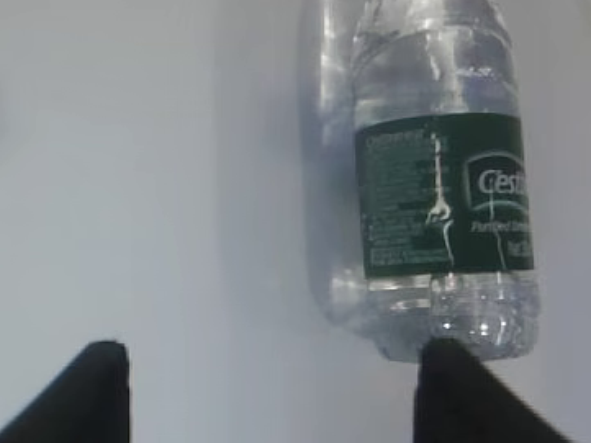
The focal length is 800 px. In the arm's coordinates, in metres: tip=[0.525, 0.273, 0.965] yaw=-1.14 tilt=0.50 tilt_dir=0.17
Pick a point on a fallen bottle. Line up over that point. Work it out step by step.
Fallen bottle: pixel (439, 147)
Spot straight below the gripper: (197, 322)
Gap right in the picture ≈ 0.077 m
Gap up in the picture ≈ 0.062 m
Picture right, in the arm's axes = (cos(yaw), sin(yaw)) = (cos(-1.14), sin(-1.14)) = (0.418, -0.909)
Picture up, in the arm's axes = (-sin(yaw), cos(yaw)) = (0.909, 0.418)
Move = gap right × picture right + gap up × picture up = 0.077 × (0.418, -0.909) + 0.062 × (0.909, 0.418) = (0.089, -0.044) m
Goal = tip + move = (0.525, 0.273) + (0.089, -0.044) = (0.614, 0.229) m
Length of the move = √(0.089² + (-0.044)²) = 0.099 m
Lined up already (within 0.02 m)? 0.099 ≥ 0.02, so no
